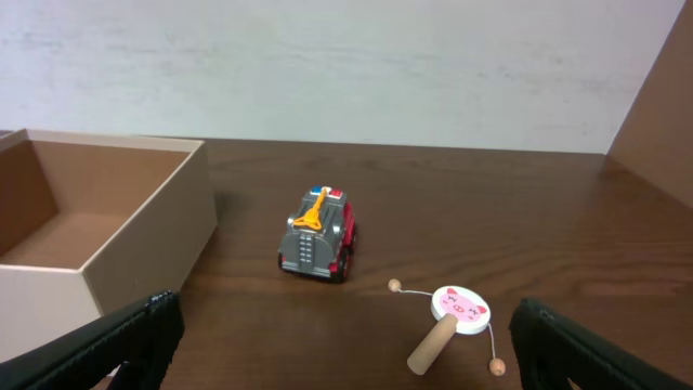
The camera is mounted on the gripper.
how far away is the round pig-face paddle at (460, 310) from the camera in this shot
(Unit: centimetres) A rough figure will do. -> 30 centimetres
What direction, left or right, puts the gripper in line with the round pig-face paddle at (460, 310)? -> right
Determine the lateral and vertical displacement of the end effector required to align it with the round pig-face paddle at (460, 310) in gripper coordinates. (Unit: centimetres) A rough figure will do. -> 10 centimetres right and 14 centimetres down
